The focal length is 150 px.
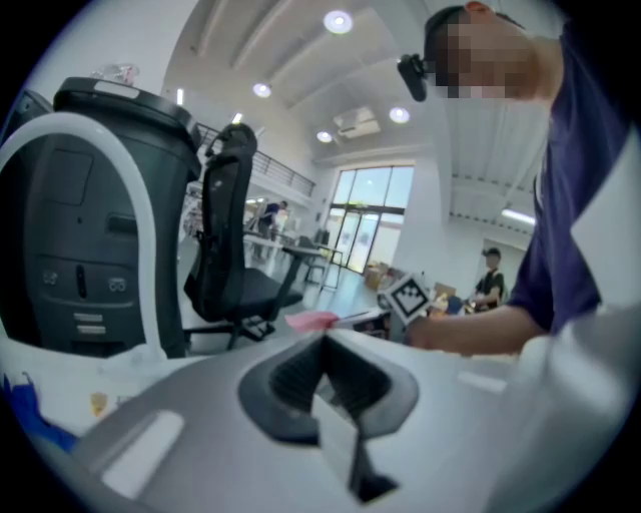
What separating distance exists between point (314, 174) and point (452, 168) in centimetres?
562.0

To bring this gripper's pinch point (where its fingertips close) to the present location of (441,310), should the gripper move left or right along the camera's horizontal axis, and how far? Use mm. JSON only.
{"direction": "right", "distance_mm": 943}

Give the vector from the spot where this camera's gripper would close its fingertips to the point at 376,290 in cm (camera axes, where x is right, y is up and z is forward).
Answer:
(142.4, -80.0, 371.4)

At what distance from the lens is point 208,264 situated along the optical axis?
541 mm

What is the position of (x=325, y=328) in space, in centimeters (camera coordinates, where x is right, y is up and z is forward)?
(0.6, -14.2, 28.7)

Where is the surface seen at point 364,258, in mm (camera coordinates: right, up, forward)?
(1452, -1, 5100)

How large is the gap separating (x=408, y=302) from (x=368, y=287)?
12.862 ft

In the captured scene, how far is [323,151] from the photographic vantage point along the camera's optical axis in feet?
19.11

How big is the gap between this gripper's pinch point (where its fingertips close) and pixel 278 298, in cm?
60.4

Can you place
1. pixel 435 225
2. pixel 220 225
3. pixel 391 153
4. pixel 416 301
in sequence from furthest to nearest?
pixel 391 153, pixel 435 225, pixel 220 225, pixel 416 301

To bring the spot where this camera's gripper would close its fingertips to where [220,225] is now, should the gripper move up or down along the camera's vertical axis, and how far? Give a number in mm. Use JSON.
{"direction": "up", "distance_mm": 176}

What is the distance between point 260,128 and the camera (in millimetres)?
4056

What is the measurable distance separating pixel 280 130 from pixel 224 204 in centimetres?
616.4

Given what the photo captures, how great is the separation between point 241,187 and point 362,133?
20.060 feet

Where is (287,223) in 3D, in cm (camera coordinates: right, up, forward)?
(-137.4, 137.3, 588.7)

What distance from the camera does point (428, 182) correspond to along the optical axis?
363.4 cm

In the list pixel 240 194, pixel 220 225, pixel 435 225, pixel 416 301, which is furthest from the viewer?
pixel 435 225

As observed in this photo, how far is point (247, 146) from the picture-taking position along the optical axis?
454mm

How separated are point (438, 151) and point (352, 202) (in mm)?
4246

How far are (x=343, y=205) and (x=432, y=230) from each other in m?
3.39

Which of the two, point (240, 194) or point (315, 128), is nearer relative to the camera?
point (240, 194)

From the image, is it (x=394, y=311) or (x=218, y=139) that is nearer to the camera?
(x=394, y=311)

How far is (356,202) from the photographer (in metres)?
5.46

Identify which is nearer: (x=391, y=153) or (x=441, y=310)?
(x=441, y=310)

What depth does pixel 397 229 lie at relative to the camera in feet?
14.67

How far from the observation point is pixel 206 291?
20.67 inches

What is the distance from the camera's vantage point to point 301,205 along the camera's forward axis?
6.30 metres
